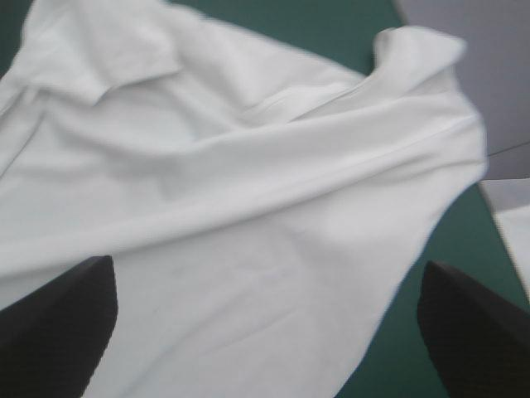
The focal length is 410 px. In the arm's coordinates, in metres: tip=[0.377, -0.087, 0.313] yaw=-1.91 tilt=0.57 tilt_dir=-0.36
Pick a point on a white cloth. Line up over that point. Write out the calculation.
White cloth: at (249, 207)
Where the gripper would land: (259, 272)
Offset right in the image ≈ -0.009 m
Offset up in the image ≈ 0.054 m
Image right, in the arm's axes = (cos(yaw), sin(yaw)) = (cos(-1.91), sin(-1.91)) = (-0.333, -0.943)
Image up, in the arm's axes = (-sin(yaw), cos(yaw)) = (0.943, -0.333)
Move = offset right × image right + offset up × image up = -0.009 × (-0.333, -0.943) + 0.054 × (0.943, -0.333) = (0.054, -0.009) m
Target = tip + move = (0.377, -0.087) + (0.054, -0.009) = (0.431, -0.096) m
Length of the move = √(0.054² + (-0.009)²) = 0.055 m
Lined up before the move (within 0.02 m)? 0.055 ≥ 0.02, so no
